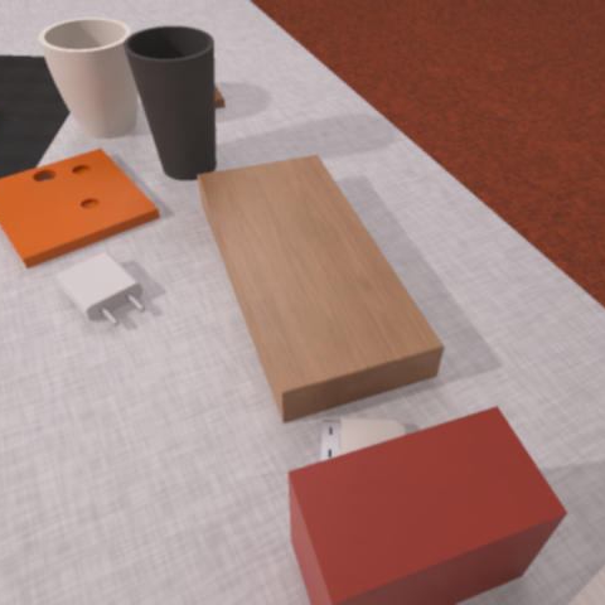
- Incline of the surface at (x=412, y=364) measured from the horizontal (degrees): 90
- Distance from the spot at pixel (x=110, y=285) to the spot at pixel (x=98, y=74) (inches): 8.5
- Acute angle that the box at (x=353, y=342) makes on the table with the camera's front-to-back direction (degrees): 18
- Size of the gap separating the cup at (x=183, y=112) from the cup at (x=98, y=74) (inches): 1.6
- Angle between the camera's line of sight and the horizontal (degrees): 45
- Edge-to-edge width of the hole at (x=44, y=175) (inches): 0.7
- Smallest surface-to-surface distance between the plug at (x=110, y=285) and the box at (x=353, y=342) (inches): 2.4
